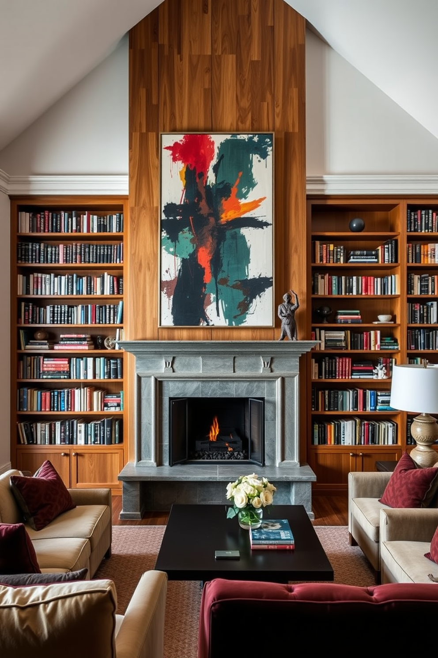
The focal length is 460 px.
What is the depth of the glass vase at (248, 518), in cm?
245.3
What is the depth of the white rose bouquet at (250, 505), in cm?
244.3
